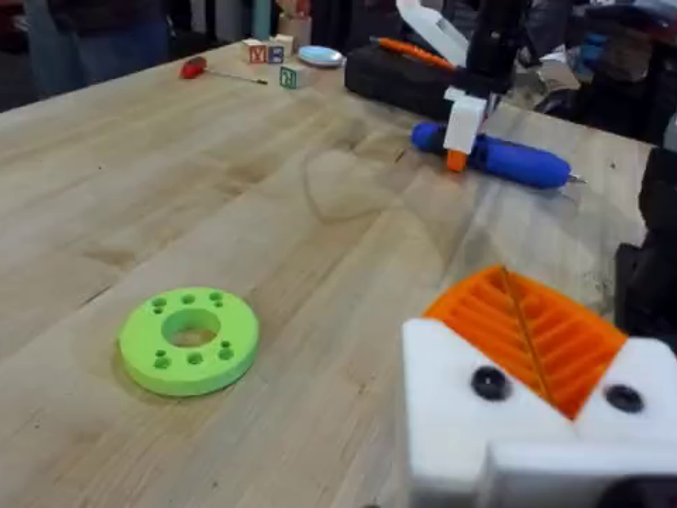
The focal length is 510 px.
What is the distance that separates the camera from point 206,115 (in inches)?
27.46

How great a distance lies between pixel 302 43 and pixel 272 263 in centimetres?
68.4

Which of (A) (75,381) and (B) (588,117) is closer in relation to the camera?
(A) (75,381)

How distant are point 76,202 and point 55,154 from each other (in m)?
0.104

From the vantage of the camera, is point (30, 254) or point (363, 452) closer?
point (363, 452)

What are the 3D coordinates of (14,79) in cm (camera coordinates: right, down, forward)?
(-170.9, -92.3, 287.1)

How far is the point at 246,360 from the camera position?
0.350 meters

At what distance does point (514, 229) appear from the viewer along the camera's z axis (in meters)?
0.561

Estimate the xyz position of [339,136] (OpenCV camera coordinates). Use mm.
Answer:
(2, -159, 698)

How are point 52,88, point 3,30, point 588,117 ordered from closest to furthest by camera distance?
point 52,88, point 588,117, point 3,30

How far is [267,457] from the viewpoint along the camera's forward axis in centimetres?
30.8

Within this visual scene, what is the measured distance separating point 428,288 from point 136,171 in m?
0.332

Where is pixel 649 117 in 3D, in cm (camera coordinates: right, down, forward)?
(109.2, -47.8, 173.1)

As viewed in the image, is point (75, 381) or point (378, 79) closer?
point (75, 381)

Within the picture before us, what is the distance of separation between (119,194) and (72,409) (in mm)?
256

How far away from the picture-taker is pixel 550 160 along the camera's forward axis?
0.630 meters

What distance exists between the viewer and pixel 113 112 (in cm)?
66.9

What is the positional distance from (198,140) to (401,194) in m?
0.255

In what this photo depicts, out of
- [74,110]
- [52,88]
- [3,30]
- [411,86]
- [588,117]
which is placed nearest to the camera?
[74,110]

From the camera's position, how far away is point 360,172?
62.2 cm

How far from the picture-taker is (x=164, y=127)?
65.0cm

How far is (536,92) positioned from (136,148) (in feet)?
4.181

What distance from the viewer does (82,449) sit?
0.302 metres
